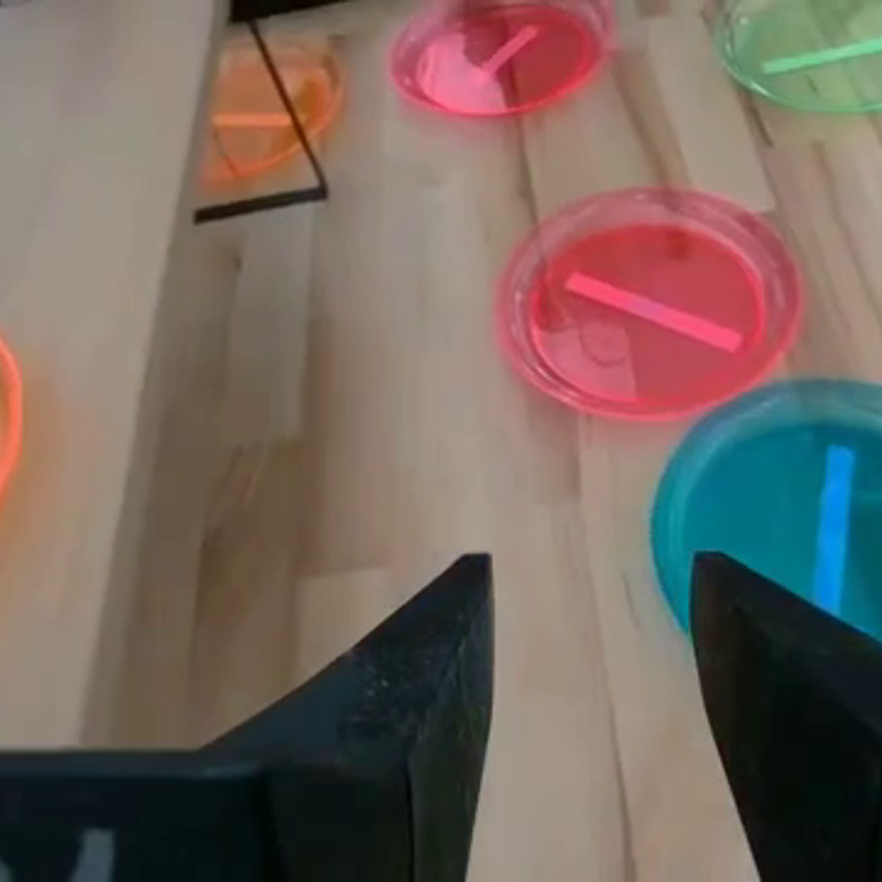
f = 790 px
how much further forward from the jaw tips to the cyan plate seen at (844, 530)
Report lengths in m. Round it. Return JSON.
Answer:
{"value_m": 0.22}
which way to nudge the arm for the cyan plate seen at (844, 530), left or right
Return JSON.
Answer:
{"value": "right"}
